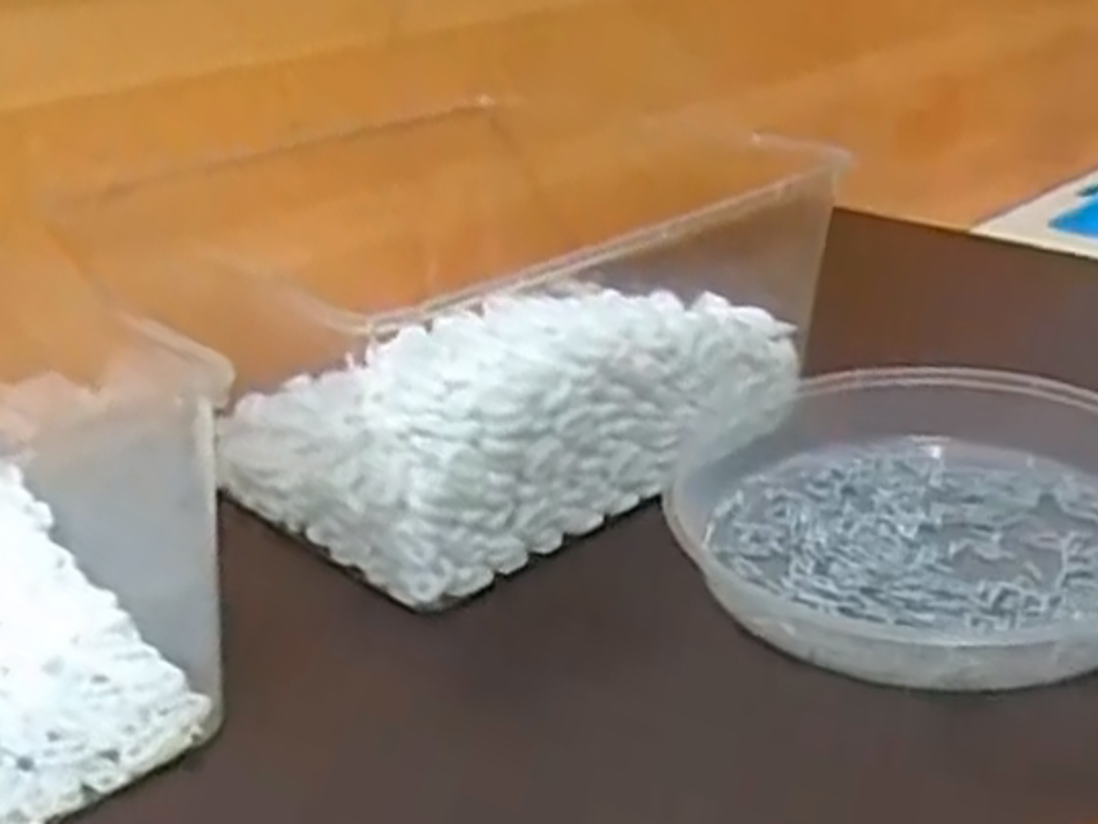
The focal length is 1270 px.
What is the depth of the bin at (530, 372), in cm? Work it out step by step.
Endpoints: (219, 489), (818, 282)
Real size ≈ 32.2 cm
Apparent size = √((818 - 219)² + (489 - 282)²) = 634 px
Distance from the camera = focal length × real size / apparent size = 1270 × 32.2 / 634 = 64.5 cm
